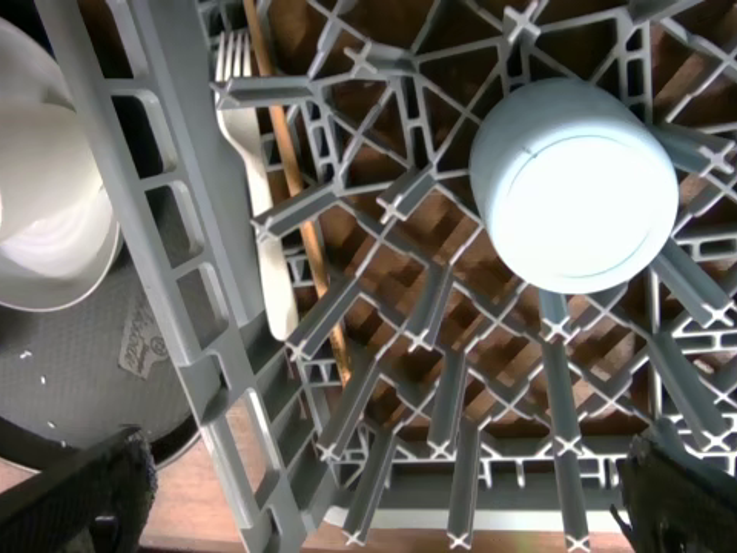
Q: What's the approach distance from the fingertips to the cream-white cup located at [0, 148]?
A: approx. 16.0 centimetres
Q: In the gripper frame, what's the up/down move from the current aim to the cream-white cup located at [0, 148]?
A: up: 2.9 centimetres
Q: Which way must you shift to be aligned with the cream-white cup located at [0, 148]: left or right?
A: left
